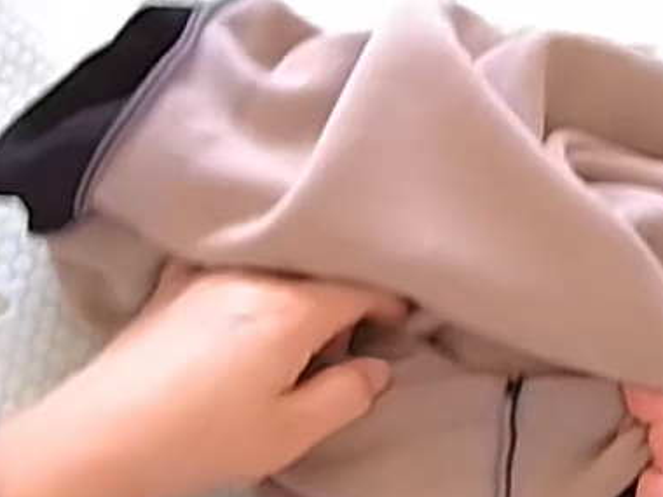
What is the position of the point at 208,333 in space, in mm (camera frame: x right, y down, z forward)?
(-41, 29, 358)

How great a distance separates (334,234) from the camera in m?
0.38

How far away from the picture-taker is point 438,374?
1.318 ft

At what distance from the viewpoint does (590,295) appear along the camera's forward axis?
380 millimetres

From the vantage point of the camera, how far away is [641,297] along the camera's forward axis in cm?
38.0

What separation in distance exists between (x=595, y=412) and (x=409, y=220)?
104mm

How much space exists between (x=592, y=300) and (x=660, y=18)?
25.2 centimetres

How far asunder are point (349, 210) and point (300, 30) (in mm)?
119

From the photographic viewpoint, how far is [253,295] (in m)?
0.37

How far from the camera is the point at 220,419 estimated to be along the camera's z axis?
0.35 m

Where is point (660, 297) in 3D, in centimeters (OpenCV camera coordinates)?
(12.3, 1.8, 38.1)

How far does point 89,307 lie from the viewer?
47.7cm

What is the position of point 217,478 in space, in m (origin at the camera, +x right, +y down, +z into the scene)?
(-0.039, 0.079, 0.358)

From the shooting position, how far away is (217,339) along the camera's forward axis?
1.170ft

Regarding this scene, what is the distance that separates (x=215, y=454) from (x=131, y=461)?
0.03 m

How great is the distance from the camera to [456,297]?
38.4 cm
